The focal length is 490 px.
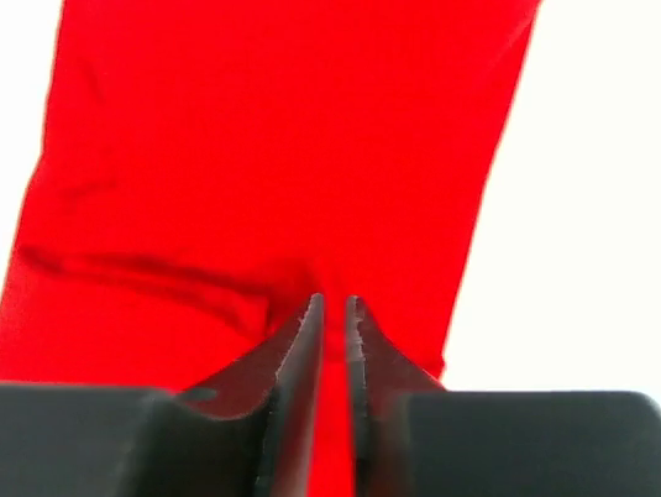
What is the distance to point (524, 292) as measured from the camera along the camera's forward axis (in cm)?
24.0

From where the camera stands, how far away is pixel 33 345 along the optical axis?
22.2 centimetres

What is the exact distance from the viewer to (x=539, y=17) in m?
0.24

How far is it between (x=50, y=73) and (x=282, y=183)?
0.12m

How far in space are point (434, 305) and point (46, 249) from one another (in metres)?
0.18

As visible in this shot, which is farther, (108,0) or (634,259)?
(634,259)

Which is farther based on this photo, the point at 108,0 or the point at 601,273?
the point at 601,273

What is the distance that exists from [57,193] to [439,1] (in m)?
0.20

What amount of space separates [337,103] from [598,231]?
147mm

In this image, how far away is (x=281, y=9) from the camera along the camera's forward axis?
221 millimetres

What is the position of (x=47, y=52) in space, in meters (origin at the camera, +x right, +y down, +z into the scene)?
(-0.131, -0.091, 0.230)

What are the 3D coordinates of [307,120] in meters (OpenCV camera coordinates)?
(-0.011, -0.059, 0.224)

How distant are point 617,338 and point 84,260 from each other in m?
0.26

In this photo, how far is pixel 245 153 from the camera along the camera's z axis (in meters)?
0.22

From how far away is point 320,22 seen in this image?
8.76 inches

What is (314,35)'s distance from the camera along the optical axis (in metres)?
0.22

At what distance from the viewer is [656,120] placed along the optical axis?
239 mm

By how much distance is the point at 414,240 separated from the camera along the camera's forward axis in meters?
0.23

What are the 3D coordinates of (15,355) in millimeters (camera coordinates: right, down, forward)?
(-142, 48, 223)

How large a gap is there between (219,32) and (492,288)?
0.18 meters
